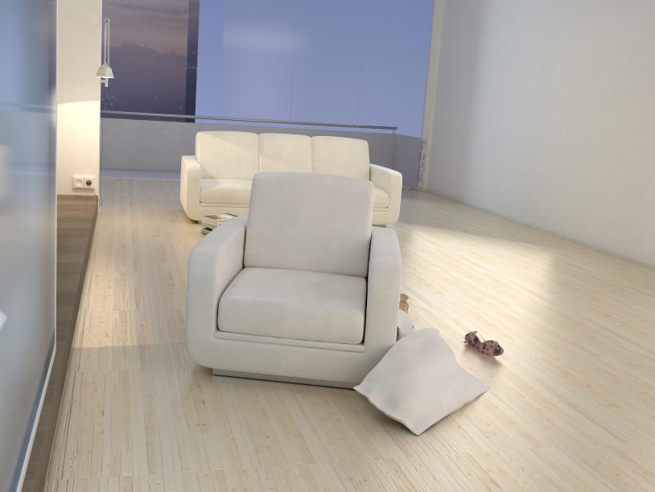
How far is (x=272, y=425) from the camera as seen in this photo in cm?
273

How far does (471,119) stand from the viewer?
30.8 ft

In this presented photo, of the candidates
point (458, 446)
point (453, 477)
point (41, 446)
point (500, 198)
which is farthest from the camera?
point (500, 198)

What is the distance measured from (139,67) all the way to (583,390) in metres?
13.6

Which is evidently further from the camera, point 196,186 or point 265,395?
point 196,186

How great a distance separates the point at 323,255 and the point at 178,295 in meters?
1.21

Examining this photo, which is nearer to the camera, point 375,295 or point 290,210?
point 375,295

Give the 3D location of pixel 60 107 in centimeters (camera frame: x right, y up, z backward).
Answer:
(-255, 132, -671)

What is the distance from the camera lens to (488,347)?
3.71 meters

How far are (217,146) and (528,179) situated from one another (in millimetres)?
3491

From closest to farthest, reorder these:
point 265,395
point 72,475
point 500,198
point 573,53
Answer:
point 72,475 < point 265,395 < point 573,53 < point 500,198

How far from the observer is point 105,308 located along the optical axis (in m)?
4.00

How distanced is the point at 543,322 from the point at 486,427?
1.66 meters

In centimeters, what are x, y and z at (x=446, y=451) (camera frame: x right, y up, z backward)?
(43, -75, -265)

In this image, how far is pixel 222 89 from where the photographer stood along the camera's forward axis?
963 cm

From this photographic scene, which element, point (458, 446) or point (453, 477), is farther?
point (458, 446)

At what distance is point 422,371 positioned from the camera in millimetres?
2945

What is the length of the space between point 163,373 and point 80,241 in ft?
6.79

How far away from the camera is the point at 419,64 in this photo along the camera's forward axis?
10.3 m

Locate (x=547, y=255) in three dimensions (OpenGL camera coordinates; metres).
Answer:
(1.96, -0.08, -6.46)

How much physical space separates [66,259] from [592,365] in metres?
3.07

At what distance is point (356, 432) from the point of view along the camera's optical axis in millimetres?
2741

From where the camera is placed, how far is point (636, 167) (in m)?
6.43
